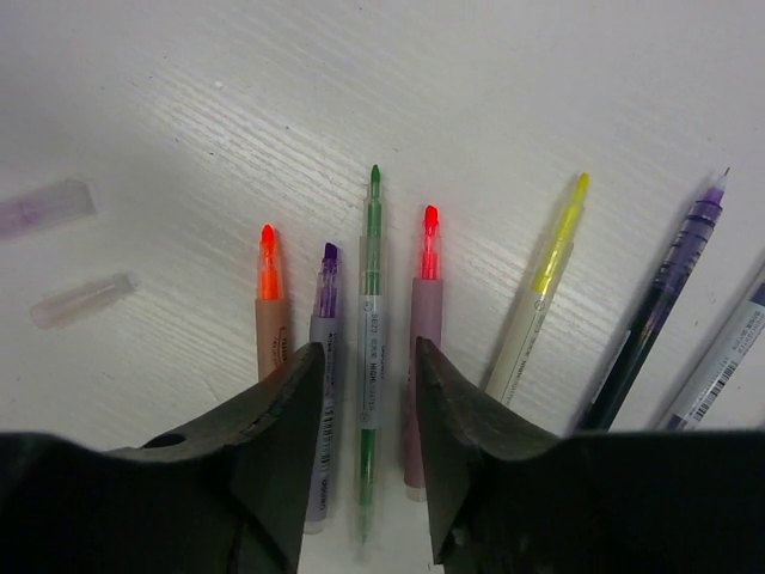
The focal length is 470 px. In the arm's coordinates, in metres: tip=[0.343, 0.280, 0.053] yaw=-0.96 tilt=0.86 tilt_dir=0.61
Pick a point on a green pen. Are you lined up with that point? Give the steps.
Green pen: at (371, 352)
Going straight down, the gripper lands at: (370, 343)
Offset right in the image ≈ 0.000 m
Offset up in the image ≈ -0.003 m
Image right, in the arm's axes = (cos(yaw), sin(yaw)) = (cos(-0.96), sin(-0.96)) = (0.574, -0.819)
Image up, in the arm's axes = (-sin(yaw), cos(yaw)) = (0.819, 0.574)
Move = offset right × image right + offset up × image up = 0.000 × (0.574, -0.819) + (-0.003) × (0.819, 0.574) = (-0.002, -0.002) m
Target = tip + move = (0.343, 0.280) + (-0.002, -0.002) = (0.341, 0.278) m
Length of the move = √((-0.002)² + (-0.002)²) = 0.003 m
Lined up (within 0.02 m)? 0.003 < 0.02, so yes
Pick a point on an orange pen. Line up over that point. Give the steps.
Orange pen: at (271, 307)
Going straight down, the gripper lands at: (370, 343)
Offset right in the image ≈ -0.034 m
Offset up in the image ≈ 0.014 m
Image right, in the arm's axes = (cos(yaw), sin(yaw)) = (cos(-0.96), sin(-0.96)) = (0.574, -0.819)
Image up, in the arm's axes = (-sin(yaw), cos(yaw)) = (0.819, 0.574)
Move = offset right × image right + offset up × image up = -0.034 × (0.574, -0.819) + 0.014 × (0.819, 0.574) = (-0.008, 0.036) m
Target = tip + move = (0.343, 0.280) + (-0.008, 0.036) = (0.335, 0.316) m
Length of the move = √((-0.008)² + 0.036²) = 0.037 m
Lined up to begin with (within 0.02 m)? 0.037 ≥ 0.02, so no
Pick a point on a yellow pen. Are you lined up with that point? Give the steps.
Yellow pen: at (548, 272)
Going straight down, the gripper lands at: (370, 343)
Offset right in the image ≈ 0.063 m
Offset up in the image ≈ 0.025 m
Image right, in the arm's axes = (cos(yaw), sin(yaw)) = (cos(-0.96), sin(-0.96)) = (0.574, -0.819)
Image up, in the arm's axes = (-sin(yaw), cos(yaw)) = (0.819, 0.574)
Move = offset right × image right + offset up × image up = 0.063 × (0.574, -0.819) + 0.025 × (0.819, 0.574) = (0.057, -0.037) m
Target = tip + move = (0.343, 0.280) + (0.057, -0.037) = (0.400, 0.243) m
Length of the move = √(0.057² + (-0.037)²) = 0.068 m
Lined up (within 0.02 m)? 0.068 ≥ 0.02, so no
